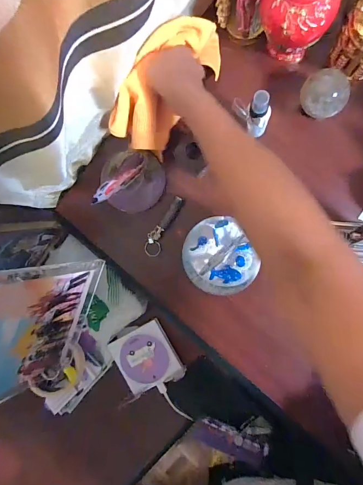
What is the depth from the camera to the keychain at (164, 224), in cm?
46.4
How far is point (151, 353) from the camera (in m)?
0.522
